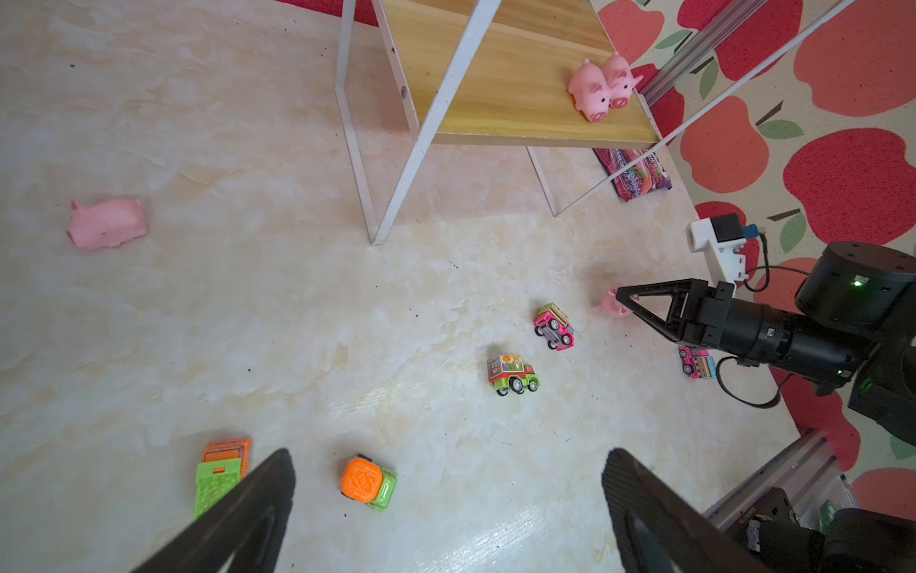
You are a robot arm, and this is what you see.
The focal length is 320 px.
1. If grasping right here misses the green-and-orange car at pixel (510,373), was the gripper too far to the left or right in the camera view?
left
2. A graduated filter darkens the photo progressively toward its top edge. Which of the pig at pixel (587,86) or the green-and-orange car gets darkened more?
the pig
